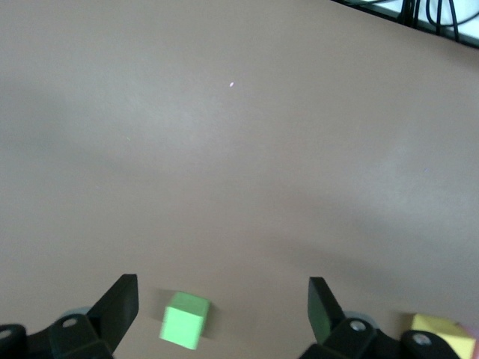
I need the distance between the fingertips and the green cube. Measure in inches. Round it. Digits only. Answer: 14
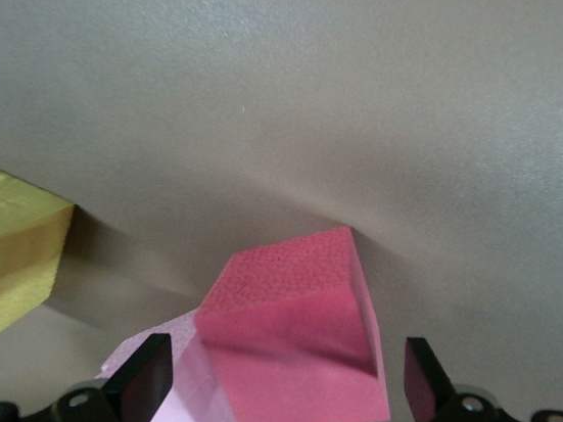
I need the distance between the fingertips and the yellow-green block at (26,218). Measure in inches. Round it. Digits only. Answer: 5
